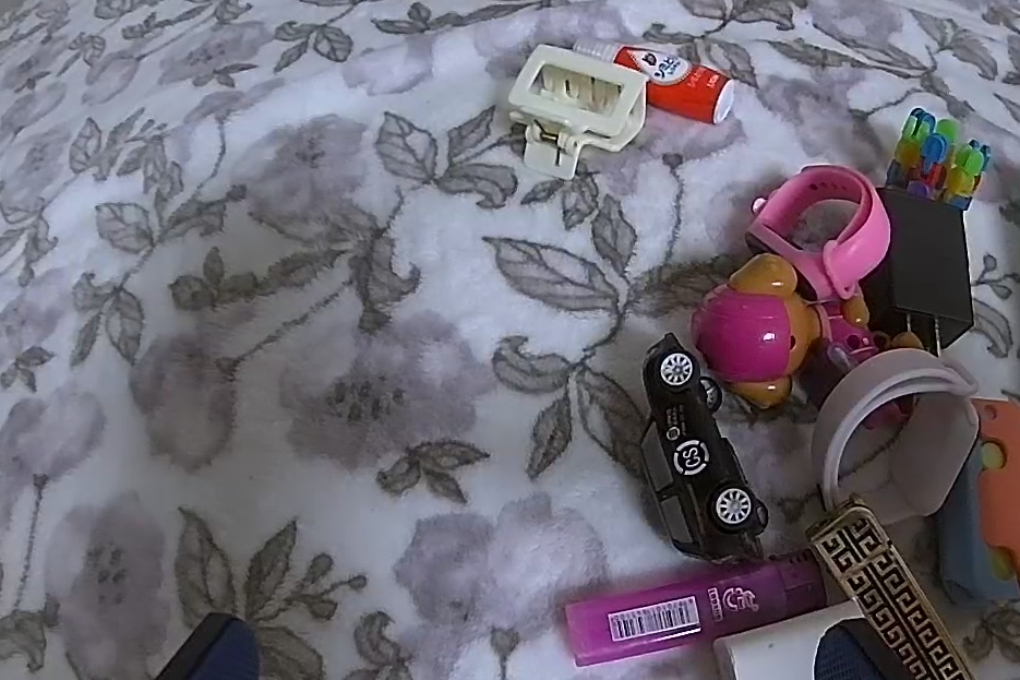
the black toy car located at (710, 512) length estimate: 2.6 in
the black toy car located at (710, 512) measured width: 1.0 in
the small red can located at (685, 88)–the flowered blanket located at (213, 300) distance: 8.5 in
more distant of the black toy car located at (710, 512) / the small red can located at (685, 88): the small red can
